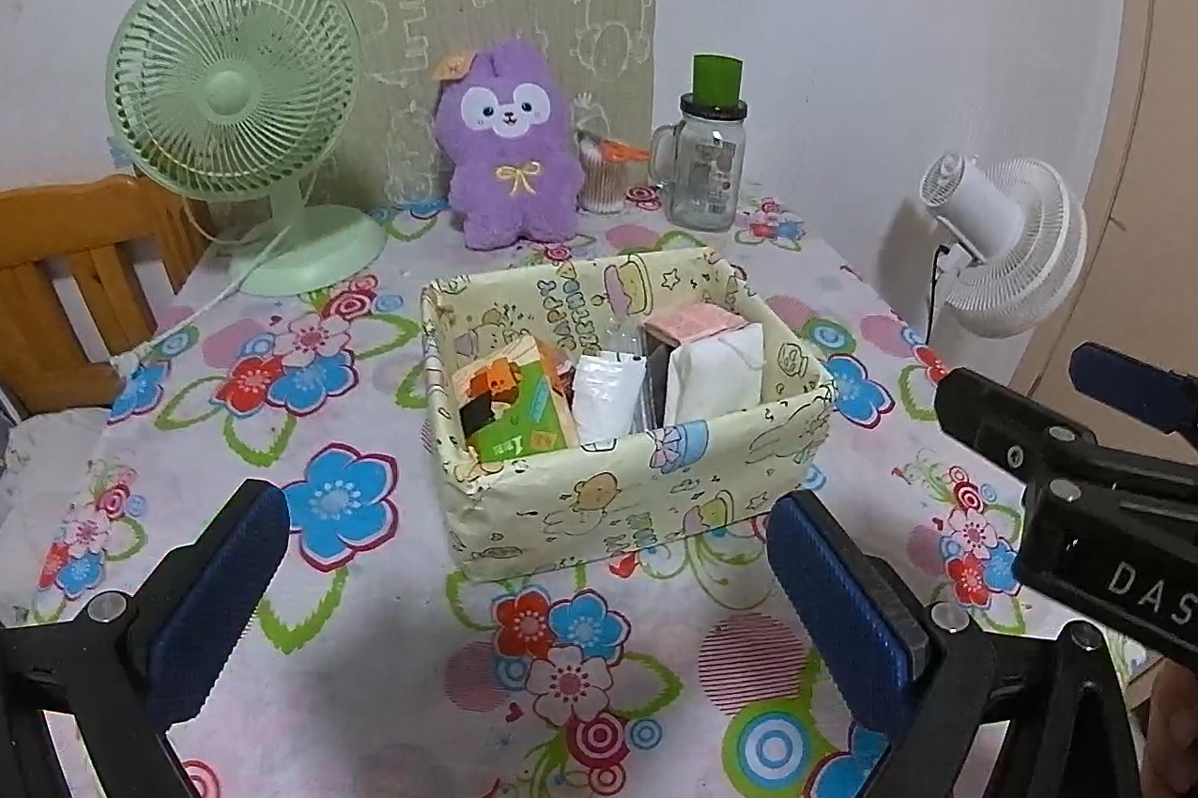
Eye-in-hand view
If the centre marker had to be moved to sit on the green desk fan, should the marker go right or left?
left

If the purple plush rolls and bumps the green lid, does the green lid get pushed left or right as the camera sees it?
right

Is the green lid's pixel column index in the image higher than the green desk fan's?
yes

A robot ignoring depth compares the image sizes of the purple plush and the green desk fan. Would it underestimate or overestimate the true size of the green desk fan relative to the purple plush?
overestimate

